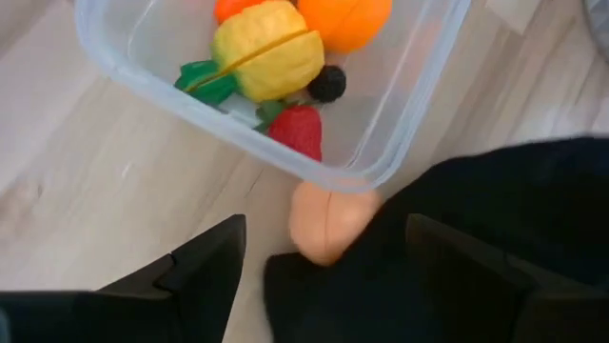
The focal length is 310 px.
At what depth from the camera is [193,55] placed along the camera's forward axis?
18.6 centimetres

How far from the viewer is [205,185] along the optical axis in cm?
18.1

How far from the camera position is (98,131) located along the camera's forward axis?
0.17m

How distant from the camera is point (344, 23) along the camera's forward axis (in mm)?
166

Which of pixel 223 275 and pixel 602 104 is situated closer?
pixel 223 275

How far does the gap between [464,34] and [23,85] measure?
29.5cm

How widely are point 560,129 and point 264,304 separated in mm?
278

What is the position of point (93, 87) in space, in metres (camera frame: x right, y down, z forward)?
(-0.118, -0.049, 0.171)

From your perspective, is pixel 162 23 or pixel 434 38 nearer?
pixel 162 23

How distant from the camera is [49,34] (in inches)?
6.63

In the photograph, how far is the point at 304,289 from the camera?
156 mm

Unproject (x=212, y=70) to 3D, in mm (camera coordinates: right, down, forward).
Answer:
(-47, -54, 159)

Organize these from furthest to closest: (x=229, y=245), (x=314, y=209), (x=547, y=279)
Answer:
(x=314, y=209) → (x=229, y=245) → (x=547, y=279)

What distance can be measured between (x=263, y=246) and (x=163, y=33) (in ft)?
0.46

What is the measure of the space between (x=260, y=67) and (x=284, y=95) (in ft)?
0.09

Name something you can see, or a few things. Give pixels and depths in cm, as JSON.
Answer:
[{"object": "red strawberry", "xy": [297, 129], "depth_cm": 16.8}, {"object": "peach-coloured ball", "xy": [324, 224], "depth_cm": 15.1}, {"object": "black plant pot", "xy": [495, 229], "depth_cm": 13.7}]

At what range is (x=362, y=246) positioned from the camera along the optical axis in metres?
0.15

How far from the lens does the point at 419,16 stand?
23.1cm
